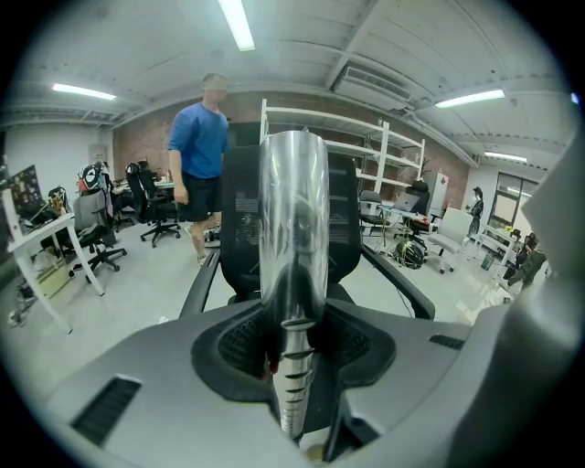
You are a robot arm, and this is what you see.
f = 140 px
farther-by the blue shirt seen at (199, 142) vs the wand seen at (292, 211) ... 0.72 m
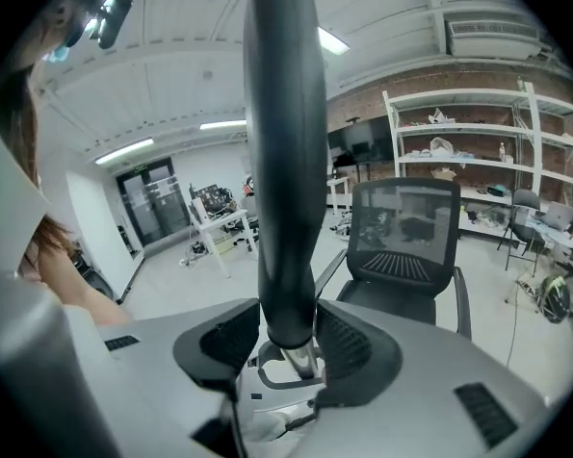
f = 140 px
farther-by the spot at pixel (254, 221) vs the spot at pixel (393, 254) ... 1.76 m
